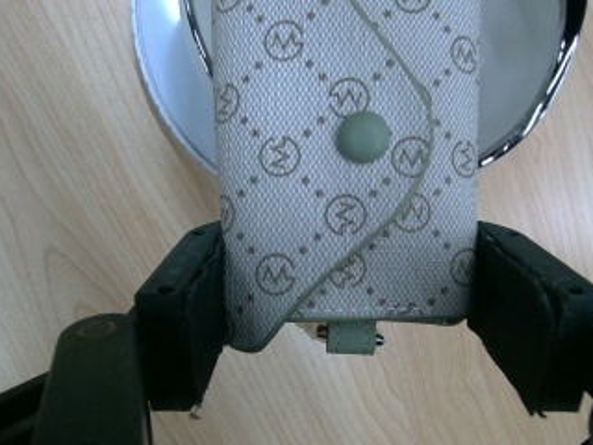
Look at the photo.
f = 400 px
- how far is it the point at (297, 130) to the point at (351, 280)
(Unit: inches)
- The actual distance between the point at (297, 130) and the point at (351, 280) is close to 1.3in.
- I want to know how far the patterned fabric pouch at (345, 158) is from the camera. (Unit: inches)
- The distance between the lens and the patterned fabric pouch at (345, 158) is 3.1in.
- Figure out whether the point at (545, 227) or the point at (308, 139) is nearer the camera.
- When the point at (308, 139) and the point at (545, 227) are compared by distance to the camera, the closer is the point at (308, 139).
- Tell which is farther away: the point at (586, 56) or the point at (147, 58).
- Of the two, the point at (586, 56) and the point at (147, 58), the farther is the point at (586, 56).
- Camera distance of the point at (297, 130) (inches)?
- From the viewpoint of this photo, the point at (297, 130) is 3.1in away.
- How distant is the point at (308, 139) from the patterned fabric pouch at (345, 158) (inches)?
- The point at (308, 139) lies at a distance from the patterned fabric pouch at (345, 158) of about 0.3in.
